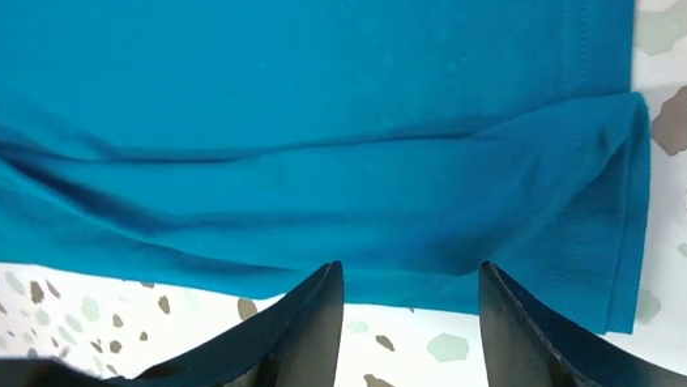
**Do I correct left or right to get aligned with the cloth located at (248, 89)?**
left

